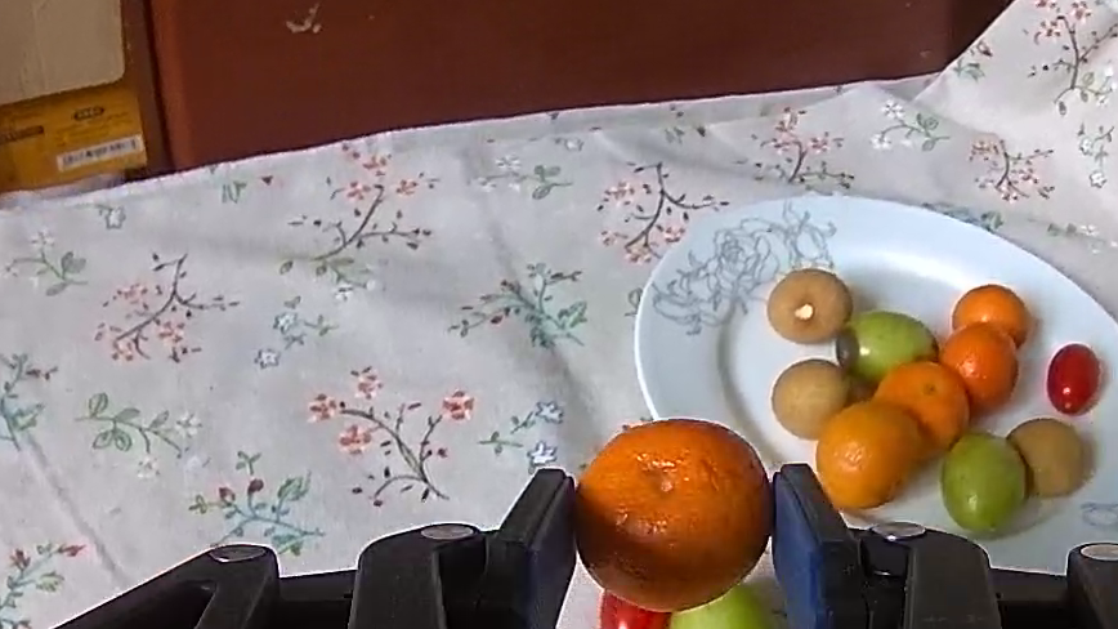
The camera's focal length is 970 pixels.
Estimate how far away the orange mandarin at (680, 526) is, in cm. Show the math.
Real size ≈ 3.0 cm
Edge pixels: (619, 434), (725, 593)
Size in pixels = √((725 − 619)² + (593 − 434)²) = 191 px
Distance from the camera = focal length × real size ÷ size in pixels = 970 × 3.0 ÷ 191 = 15.2 cm
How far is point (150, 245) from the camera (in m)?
0.341
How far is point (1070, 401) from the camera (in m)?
0.336
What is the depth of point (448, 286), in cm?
35.5
